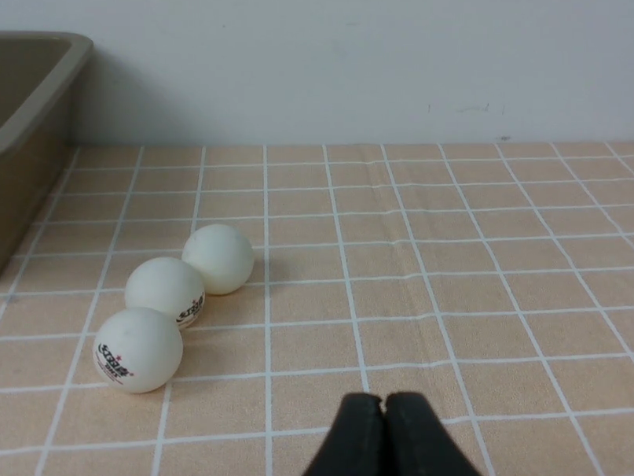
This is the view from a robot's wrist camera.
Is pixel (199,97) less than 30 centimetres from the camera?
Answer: No
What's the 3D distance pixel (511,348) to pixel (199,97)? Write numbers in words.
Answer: Thirty-three centimetres
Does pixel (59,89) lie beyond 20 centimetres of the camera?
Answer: Yes
